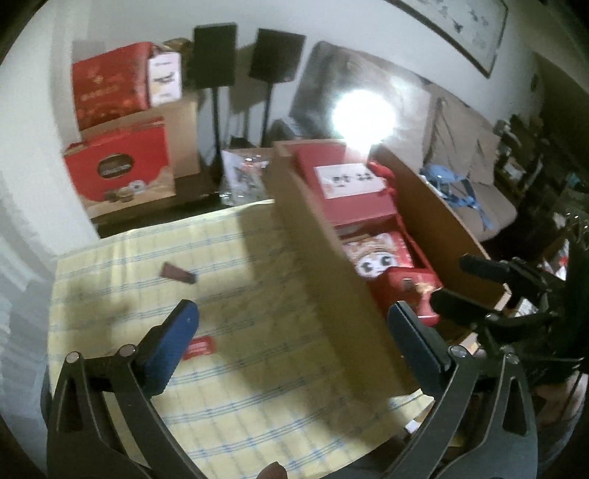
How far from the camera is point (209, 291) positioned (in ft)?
0.930

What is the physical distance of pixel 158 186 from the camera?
576 millimetres

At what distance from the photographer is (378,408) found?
0.211 m

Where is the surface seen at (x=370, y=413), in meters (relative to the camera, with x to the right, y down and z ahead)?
(0.096, 0.216, 0.206)

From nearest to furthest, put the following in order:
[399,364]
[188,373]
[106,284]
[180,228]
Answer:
[399,364]
[188,373]
[106,284]
[180,228]

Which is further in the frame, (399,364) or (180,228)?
(180,228)

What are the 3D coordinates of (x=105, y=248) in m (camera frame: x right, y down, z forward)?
(-0.307, 0.018, 0.281)

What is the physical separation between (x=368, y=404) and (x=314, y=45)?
4.054 ft

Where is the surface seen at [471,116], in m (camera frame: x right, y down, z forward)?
(1.227, -0.831, 1.031)

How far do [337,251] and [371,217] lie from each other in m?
0.096

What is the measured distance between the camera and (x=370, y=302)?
189 mm

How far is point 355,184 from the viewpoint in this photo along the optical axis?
294 mm

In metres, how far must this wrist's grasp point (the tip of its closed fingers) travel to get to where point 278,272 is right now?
0.194

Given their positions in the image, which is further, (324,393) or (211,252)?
(211,252)

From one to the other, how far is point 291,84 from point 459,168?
1166 millimetres

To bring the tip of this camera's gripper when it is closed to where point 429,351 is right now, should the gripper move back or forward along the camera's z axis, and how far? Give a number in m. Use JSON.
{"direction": "back", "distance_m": 0.064}

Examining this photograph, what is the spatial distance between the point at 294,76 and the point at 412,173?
27.13 inches

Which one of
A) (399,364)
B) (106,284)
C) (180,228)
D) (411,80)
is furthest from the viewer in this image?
(411,80)

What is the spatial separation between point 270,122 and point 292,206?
90.4 centimetres

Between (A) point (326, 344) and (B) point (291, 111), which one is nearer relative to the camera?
(A) point (326, 344)

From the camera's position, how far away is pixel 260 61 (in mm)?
663

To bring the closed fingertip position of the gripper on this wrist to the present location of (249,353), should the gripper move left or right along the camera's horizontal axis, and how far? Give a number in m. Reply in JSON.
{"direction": "left", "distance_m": 0.051}

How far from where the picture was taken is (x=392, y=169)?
1.328 ft

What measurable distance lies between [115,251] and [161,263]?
0.093 meters

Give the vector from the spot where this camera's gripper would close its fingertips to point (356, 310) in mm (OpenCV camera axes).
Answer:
(62, 35, 75)

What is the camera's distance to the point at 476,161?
120.5 centimetres

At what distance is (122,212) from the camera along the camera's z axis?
548 mm
